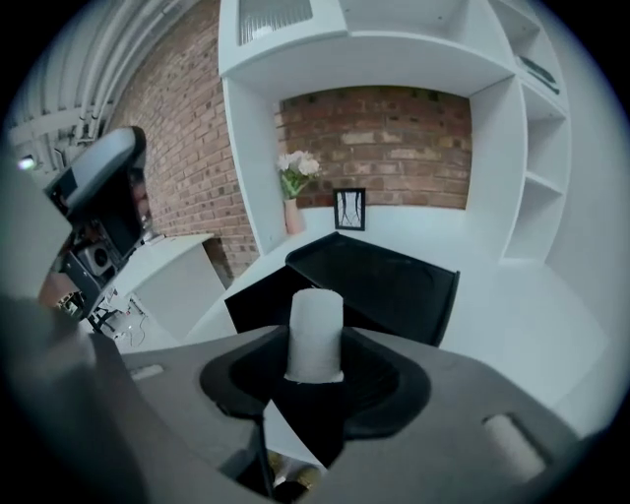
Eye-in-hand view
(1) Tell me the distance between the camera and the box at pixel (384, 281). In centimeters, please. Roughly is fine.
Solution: 19
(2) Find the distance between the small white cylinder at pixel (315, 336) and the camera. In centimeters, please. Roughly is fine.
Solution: 10
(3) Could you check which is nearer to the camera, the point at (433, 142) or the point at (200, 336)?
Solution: point at (200, 336)
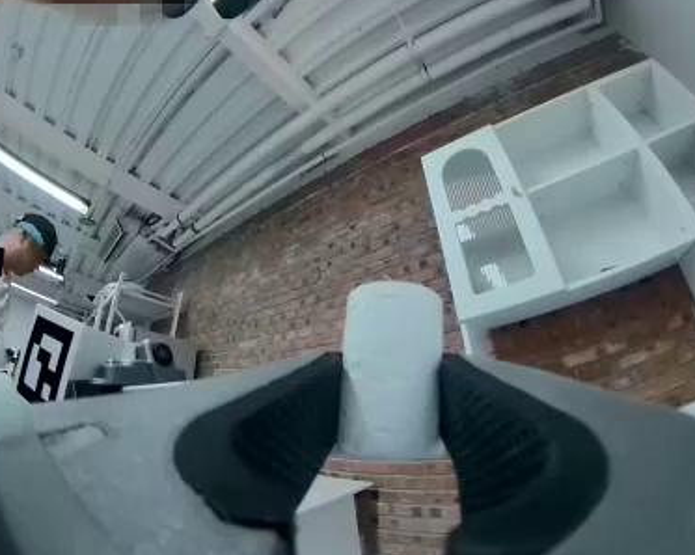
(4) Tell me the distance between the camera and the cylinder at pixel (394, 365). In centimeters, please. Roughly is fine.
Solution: 11
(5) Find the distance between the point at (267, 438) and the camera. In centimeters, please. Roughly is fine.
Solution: 8
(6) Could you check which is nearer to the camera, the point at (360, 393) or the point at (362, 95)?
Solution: point at (360, 393)
